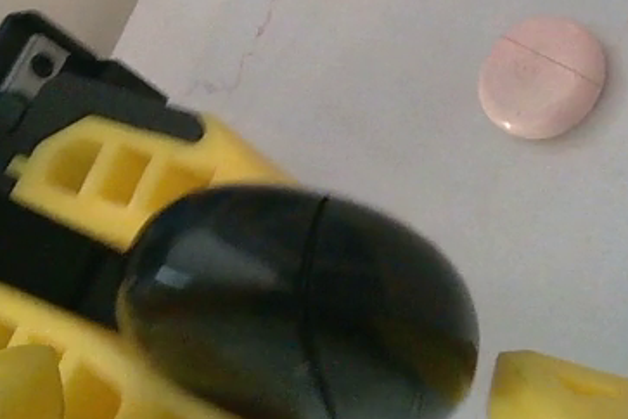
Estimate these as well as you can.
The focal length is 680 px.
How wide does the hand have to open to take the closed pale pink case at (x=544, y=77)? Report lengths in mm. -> Looks like 46 millimetres.
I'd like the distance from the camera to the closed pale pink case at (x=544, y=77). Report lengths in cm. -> Maybe 25.9 centimetres.
